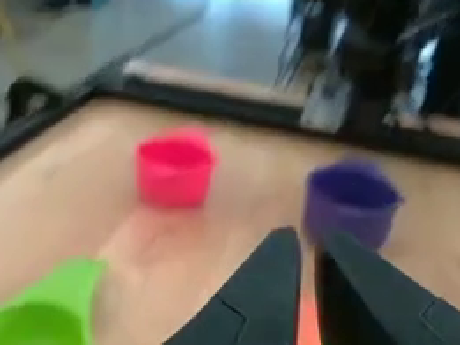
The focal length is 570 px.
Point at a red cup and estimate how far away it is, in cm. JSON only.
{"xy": [173, 154], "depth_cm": 57.1}
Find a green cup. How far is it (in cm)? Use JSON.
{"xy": [32, 331], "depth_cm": 35.4}
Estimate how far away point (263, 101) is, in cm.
79.5
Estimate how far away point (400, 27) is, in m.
0.65
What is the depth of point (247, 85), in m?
0.85
